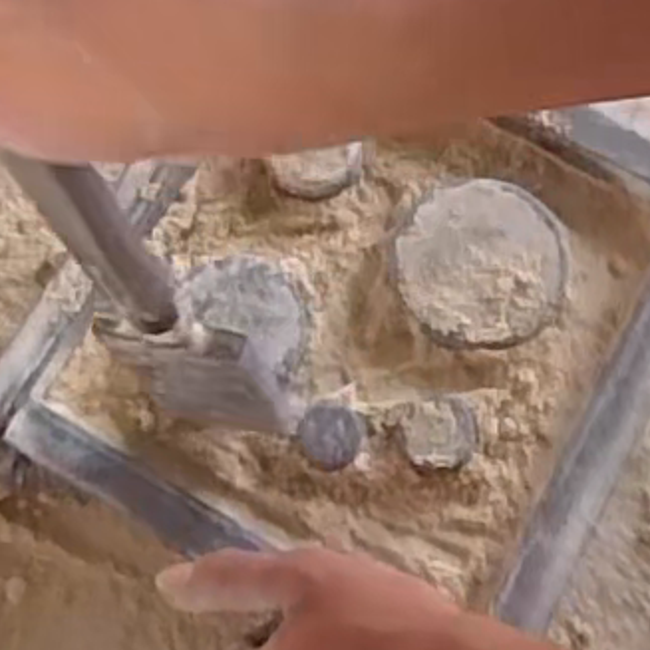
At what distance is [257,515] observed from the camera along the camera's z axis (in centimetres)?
47.6

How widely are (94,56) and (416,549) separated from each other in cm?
30.4

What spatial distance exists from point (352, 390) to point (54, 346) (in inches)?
4.89

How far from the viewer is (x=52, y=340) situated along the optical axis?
1.578 feet

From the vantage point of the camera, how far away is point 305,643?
0.415 metres

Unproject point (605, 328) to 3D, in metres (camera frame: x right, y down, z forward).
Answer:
(0.118, 0.001, 0.491)

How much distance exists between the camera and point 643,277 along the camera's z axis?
1.610 ft

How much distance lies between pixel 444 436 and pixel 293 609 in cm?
9.3

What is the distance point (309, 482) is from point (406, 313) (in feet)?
0.260

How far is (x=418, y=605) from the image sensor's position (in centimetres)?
42.4

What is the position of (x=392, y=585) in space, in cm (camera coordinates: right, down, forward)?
(2.4, 9.1, 42.9)

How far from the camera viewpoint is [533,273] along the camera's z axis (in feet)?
1.568

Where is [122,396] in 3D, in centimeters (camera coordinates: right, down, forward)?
(-8.4, 2.9, 49.1)

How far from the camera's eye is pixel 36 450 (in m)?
0.469

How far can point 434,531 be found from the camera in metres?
0.474

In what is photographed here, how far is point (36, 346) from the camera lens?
48.3cm

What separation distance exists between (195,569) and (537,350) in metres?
0.162
